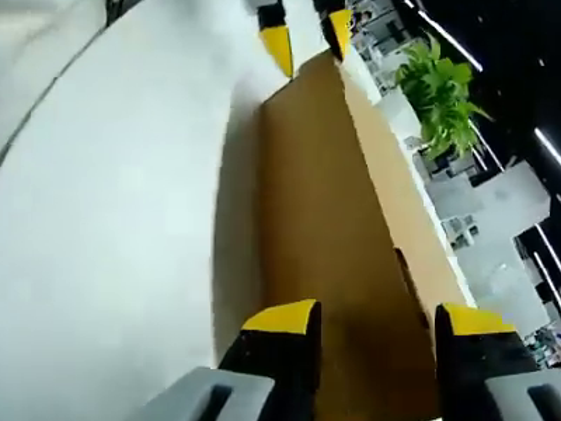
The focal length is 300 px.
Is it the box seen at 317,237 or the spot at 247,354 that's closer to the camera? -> The spot at 247,354.
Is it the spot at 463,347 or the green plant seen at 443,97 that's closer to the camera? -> The spot at 463,347.
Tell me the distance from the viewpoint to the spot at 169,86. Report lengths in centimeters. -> 19.2 centimeters.
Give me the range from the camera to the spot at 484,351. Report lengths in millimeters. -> 66 millimeters.
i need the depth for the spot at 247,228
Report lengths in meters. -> 0.205 meters.
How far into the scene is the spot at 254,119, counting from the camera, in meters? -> 0.275 meters.
